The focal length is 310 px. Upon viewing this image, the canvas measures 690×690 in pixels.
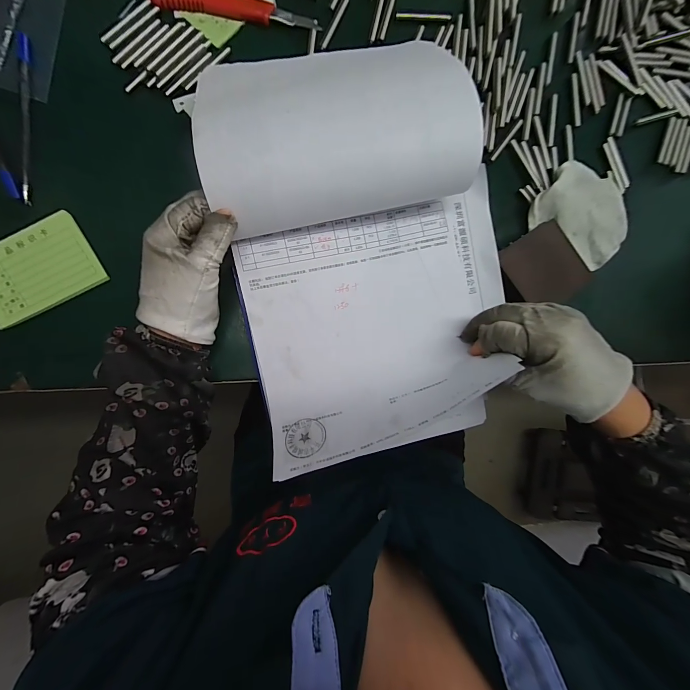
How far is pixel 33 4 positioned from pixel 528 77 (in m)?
0.473

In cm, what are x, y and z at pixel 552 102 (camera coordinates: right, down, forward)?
(22.6, -26.4, 33.9)

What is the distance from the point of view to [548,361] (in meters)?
0.222

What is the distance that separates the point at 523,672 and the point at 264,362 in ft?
0.831

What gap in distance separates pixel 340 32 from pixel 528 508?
1.429 m

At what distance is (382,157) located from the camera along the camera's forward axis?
0.254 m

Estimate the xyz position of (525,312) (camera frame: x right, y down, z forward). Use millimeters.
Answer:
(138, -25, 237)

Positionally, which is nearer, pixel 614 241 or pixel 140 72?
pixel 140 72

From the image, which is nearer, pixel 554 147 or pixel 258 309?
pixel 258 309

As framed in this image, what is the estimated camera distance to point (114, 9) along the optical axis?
282mm

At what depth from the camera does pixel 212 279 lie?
23.5 centimetres

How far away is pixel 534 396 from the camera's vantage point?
24.4 cm

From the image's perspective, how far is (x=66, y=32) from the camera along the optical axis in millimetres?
277

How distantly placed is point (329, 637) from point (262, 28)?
482 millimetres

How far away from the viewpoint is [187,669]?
16.8 centimetres

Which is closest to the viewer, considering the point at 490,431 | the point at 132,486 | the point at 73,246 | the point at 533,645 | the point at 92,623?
the point at 533,645

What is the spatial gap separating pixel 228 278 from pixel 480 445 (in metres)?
1.281

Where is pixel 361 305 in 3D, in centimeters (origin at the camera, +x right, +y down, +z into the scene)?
(1.6, -3.7, 29.6)

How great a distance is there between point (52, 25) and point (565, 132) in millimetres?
511

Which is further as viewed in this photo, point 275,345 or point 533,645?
point 275,345

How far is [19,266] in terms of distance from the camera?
0.902ft

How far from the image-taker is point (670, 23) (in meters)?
0.366

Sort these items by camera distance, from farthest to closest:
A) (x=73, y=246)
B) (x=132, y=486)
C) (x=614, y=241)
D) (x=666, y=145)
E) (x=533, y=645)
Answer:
(x=666, y=145), (x=614, y=241), (x=73, y=246), (x=132, y=486), (x=533, y=645)
